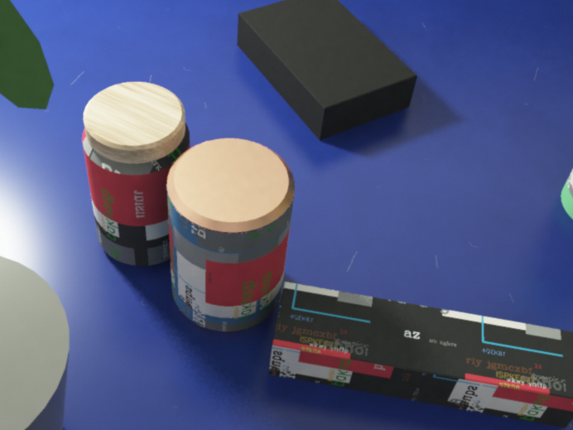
Out of the surface at x=292, y=263 and the box at x=428, y=355, the one further from the camera is the surface at x=292, y=263.
The distance between the camera and the jar at x=133, y=167 comes out to 0.464m.
The 3D distance between the box at x=428, y=355 and the jar at x=133, y=167 comes to 0.208m.
The direct distance between the surface at x=214, y=323 and the can at x=228, y=232 works out to 0.093m.
The camera depth at the can at x=228, y=232 is 0.429m.
